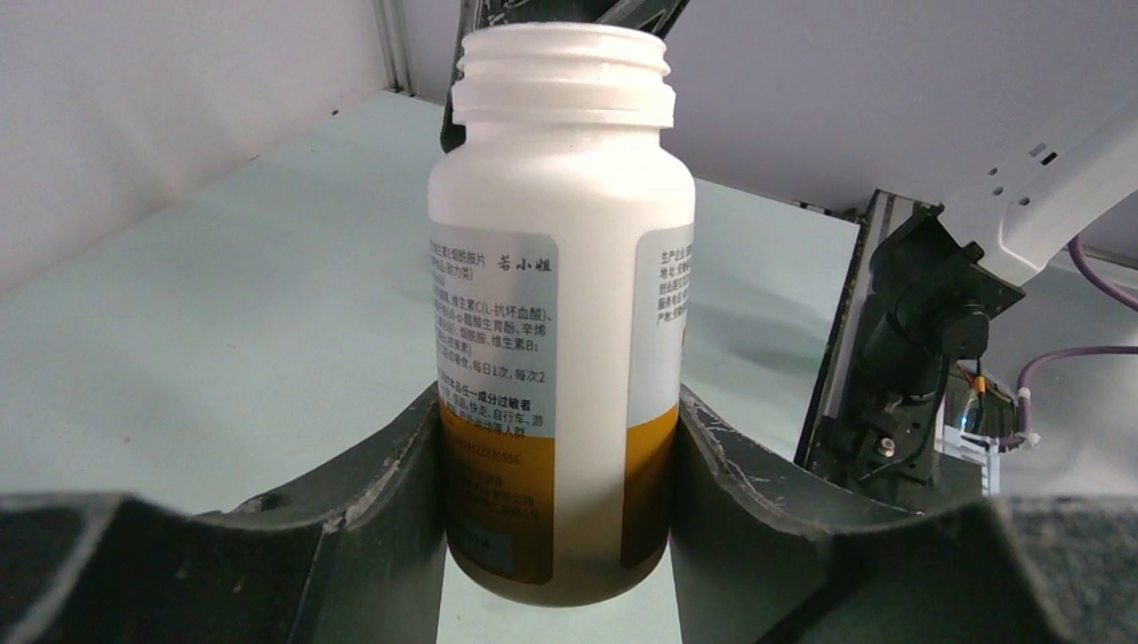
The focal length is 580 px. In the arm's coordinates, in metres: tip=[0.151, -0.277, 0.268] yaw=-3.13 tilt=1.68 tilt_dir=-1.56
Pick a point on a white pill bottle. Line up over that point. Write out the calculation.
White pill bottle: pixel (562, 193)
Spot straight below the gripper: (567, 396)
Error right in the picture: about -0.001 m
Error up in the picture: about -0.017 m (measured in the arm's xy plane; from this camera angle, the point appears above the landing spot)
Picture right, in the arm's axes = (cos(yaw), sin(yaw)) = (cos(-3.13), sin(-3.13)) = (-1.000, -0.012)
Picture up, in the arm's axes = (-sin(yaw), cos(yaw)) = (0.012, -1.000)
Move = error right * picture right + error up * picture up = -0.001 * (-1.000, -0.012) + (-0.017) * (0.012, -1.000) = (0.001, 0.017) m
Target = tip + move = (0.151, -0.277) + (0.001, 0.017) = (0.152, -0.260) m
Length of the move = sqrt(0.001^2 + 0.017^2) = 0.017 m
Lined up to begin with (within 0.02 m)? 0.017 < 0.02, so yes
